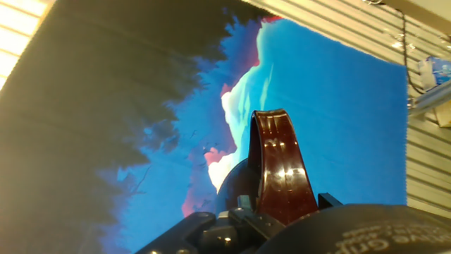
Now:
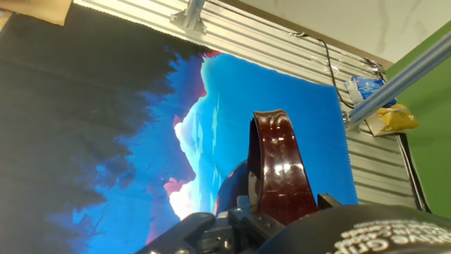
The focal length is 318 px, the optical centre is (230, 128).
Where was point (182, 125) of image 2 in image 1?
[230, 95]
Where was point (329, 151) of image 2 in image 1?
[384, 139]
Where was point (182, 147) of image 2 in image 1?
[226, 118]
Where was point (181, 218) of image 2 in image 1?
[217, 188]
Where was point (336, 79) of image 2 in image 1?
[408, 57]
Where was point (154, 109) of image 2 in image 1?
[204, 75]
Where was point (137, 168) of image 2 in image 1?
[181, 135]
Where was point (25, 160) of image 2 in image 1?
[80, 115]
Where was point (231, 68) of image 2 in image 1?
[290, 36]
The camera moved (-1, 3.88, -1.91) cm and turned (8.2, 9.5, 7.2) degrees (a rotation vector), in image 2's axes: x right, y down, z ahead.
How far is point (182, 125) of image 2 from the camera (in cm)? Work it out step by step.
Same point in image 1: (230, 95)
Lens distortion: small
Without the rotation = (230, 95) rotated by (-8.2, -9.5, -7.2) degrees = (176, 144)
Disparity in y = 144 − 125 = 19 px
Pixels from centre = 144 − 128 = 16 px
Depth = (focal length × move down − pixels from centre × move ahead) / disparity = (318 × 3.88 − 16 × (-1.91)) / 19 = (1233.84 − (-30.56)) / 19 = 1264.4 / 19 = 66.5 cm
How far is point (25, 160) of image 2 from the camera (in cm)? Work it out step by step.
Same point in image 1: (80, 115)
Lens distortion: small
Without the rotation = (80, 115) rotated by (-8.2, -9.5, -7.2) degrees = (10, 186)
Disparity in y = 186 − 160 = 26 px
Pixels from centre = 186 − 128 = 58 px
Depth = (focal length × move down − pixels from centre × move ahead) / disparity = (318 × 3.88 − 58 × (-1.91)) / 26 = (1233.84 − (-110.78)) / 26 = 1344.62 / 26 = 51.7 cm
